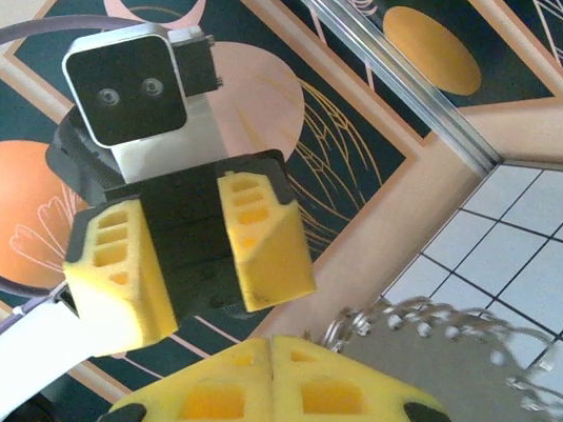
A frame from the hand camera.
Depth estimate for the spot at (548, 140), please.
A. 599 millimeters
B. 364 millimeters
A.

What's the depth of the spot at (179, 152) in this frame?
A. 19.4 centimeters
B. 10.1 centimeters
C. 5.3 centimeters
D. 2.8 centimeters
A.

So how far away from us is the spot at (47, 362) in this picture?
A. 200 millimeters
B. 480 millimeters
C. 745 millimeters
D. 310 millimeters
D.

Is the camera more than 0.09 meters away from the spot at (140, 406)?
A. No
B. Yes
A.

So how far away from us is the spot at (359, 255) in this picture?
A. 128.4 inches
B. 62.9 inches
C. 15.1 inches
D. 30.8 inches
D.

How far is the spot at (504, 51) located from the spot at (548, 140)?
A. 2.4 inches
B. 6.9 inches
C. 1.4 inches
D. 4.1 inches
B.

